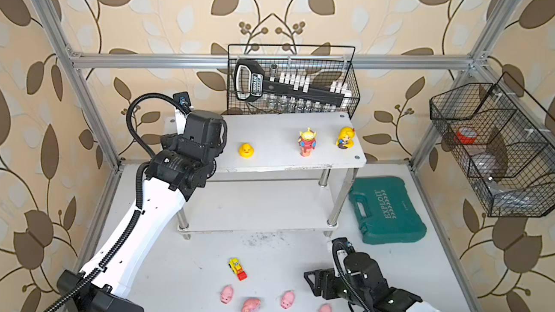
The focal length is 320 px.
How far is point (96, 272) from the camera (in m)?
0.429
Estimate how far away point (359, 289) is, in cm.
66.1
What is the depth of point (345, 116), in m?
0.856
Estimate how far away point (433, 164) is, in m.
1.164
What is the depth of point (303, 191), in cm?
107.1
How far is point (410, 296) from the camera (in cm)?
61.6
